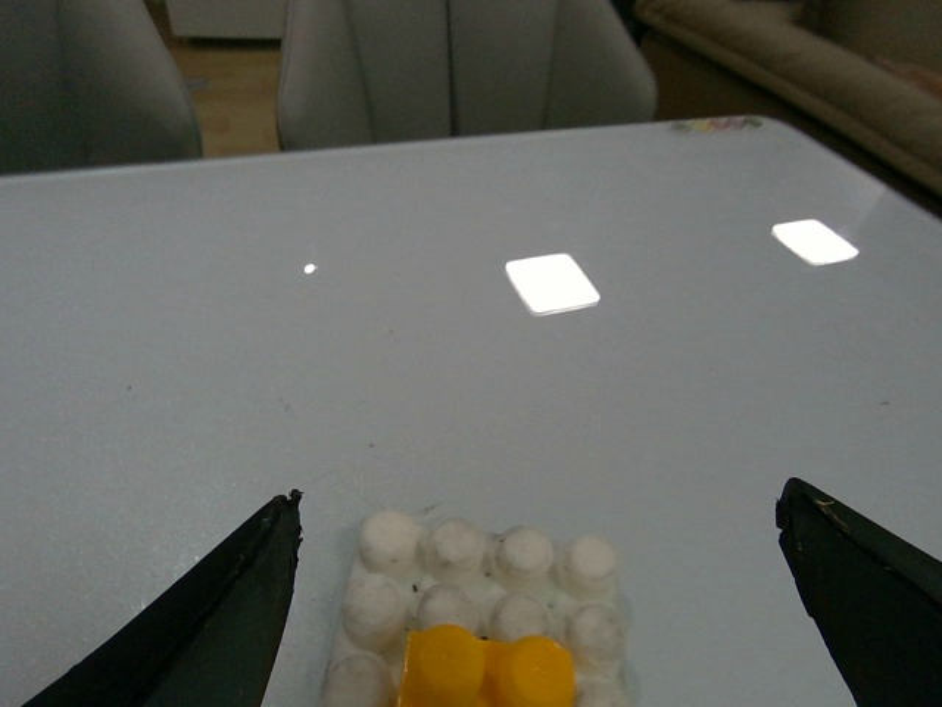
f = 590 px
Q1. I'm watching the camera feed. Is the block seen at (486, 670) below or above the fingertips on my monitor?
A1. The block seen at (486, 670) appears below the fingertips in the photo.

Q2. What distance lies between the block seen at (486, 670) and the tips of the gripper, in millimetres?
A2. Around 129 millimetres, I'd say.

